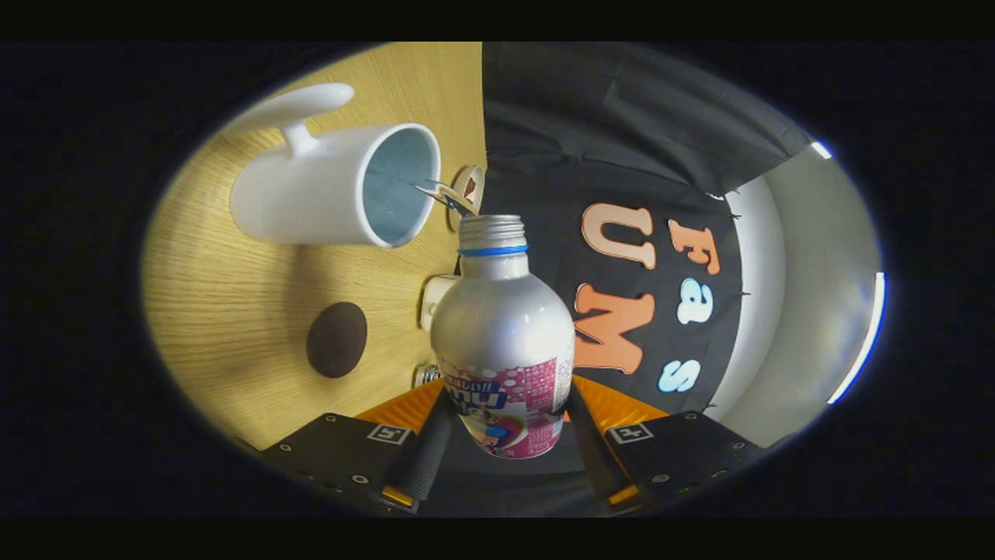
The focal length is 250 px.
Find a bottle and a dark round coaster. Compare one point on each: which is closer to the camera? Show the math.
Bottle: pixel (502, 323), depth ≈ 9.4 cm
Dark round coaster: pixel (336, 337), depth ≈ 20.6 cm
Depths: 9.4 < 20.6
Answer: bottle
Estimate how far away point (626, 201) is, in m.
0.819
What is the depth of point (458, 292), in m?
0.105
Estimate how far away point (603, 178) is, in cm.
80.4
